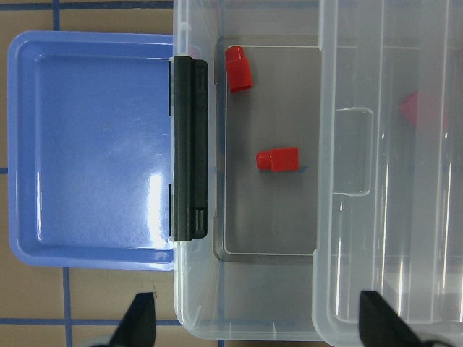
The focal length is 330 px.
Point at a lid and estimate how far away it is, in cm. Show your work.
Position in the image: (89, 121)
Opposite edges: (89, 32), (90, 266)
Apparent size = √((90 - 89)² + (266 - 32)²) = 234 px
Physical size ≈ 33.2 cm
Distance = focal length × physical size / apparent size = 330 × 33.2 / 234 = 46.8 cm
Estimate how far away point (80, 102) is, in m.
0.492
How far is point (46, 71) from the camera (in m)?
0.489
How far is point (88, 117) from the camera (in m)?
0.494
